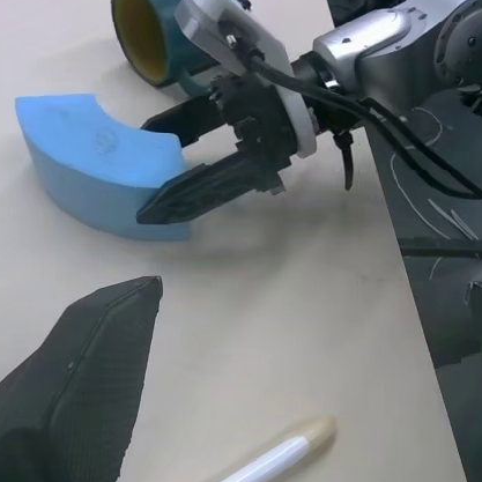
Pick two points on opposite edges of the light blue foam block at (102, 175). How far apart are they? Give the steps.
True size ≈ 8.0 cm
Opposite edges: (99, 105), (105, 231)
Apparent size = sqrt((105 - 99)^2 + (231 - 105)^2) = 126 px
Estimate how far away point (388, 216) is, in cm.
32.7
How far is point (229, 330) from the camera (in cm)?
25.9
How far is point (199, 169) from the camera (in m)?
0.260
